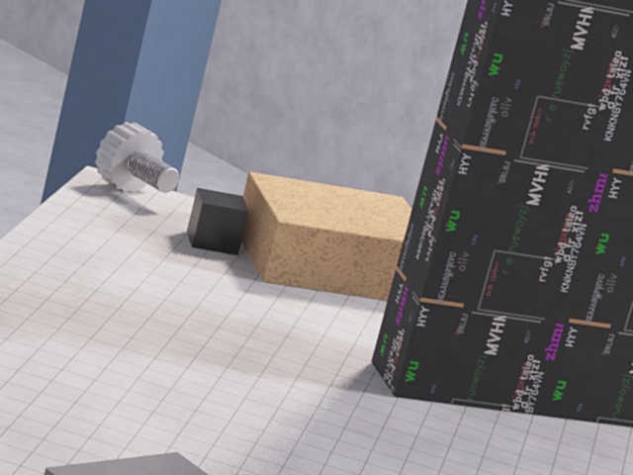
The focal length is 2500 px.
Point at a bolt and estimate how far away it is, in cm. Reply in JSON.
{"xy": [135, 160], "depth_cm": 180.4}
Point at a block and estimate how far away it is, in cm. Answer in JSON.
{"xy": [217, 221], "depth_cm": 173.5}
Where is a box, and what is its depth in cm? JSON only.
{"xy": [323, 236], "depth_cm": 170.3}
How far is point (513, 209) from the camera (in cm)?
153.3
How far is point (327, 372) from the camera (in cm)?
157.3
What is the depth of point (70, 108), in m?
2.896
